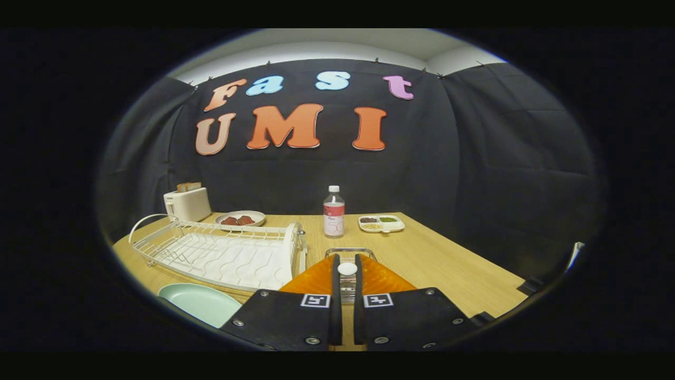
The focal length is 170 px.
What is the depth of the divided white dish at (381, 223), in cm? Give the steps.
Actual span ≈ 15.8 cm
Edges: (358, 223), (404, 223)
Span in pixels = 404 - 358 = 46 px
Depth = focal length * actual span / span in pixels = 170 * 15.8 / 46 = 58.4 cm
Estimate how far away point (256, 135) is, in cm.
66.4
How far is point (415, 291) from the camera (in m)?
0.07
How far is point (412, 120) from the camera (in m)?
0.71
